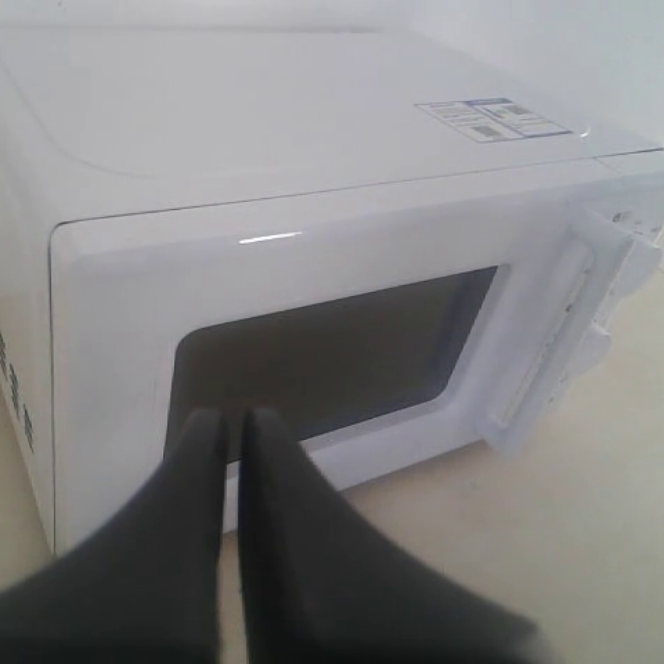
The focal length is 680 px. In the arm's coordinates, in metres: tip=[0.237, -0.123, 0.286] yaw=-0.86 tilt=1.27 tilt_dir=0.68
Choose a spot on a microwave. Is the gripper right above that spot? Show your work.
Microwave: at (352, 231)
Spot straight below the gripper: below the picture
Error right in the picture ≈ 0.057 m
Error up in the picture ≈ 0.201 m
Picture right, in the arm's axes = (cos(yaw), sin(yaw)) = (cos(-0.86), sin(-0.86)) = (0.652, -0.758)
Picture up, in the arm's axes = (-sin(yaw), cos(yaw)) = (0.758, 0.652)
Move = error right × picture right + error up × picture up = 0.057 × (0.652, -0.758) + 0.201 × (0.758, 0.652) = (0.190, 0.088) m
Goal = tip + move = (0.237, -0.123) + (0.190, 0.088) = (0.427, -0.035) m
Distance to move = √(0.190² + 0.088²) = 0.209 m
Lined up (within 0.02 m)? 0.209 ≥ 0.02, so no
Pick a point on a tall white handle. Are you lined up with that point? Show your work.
Tall white handle: at (610, 242)
Spot straight below the gripper: below the picture
Error right in the picture ≈ 0.215 m
Error up in the picture ≈ 0.251 m
Picture right, in the arm's axes = (cos(yaw), sin(yaw)) = (cos(-0.86), sin(-0.86)) = (0.652, -0.758)
Picture up, in the arm's axes = (-sin(yaw), cos(yaw)) = (0.758, 0.652)
Move = error right × picture right + error up × picture up = 0.215 × (0.652, -0.758) + 0.251 × (0.758, 0.652) = (0.330, 0.001) m
Goal = tip + move = (0.237, -0.123) + (0.330, 0.001) = (0.567, -0.122) m
Distance to move = √(0.330² + 0.001²) = 0.330 m
Lined up (within 0.02 m)? 0.330 ≥ 0.02, so no
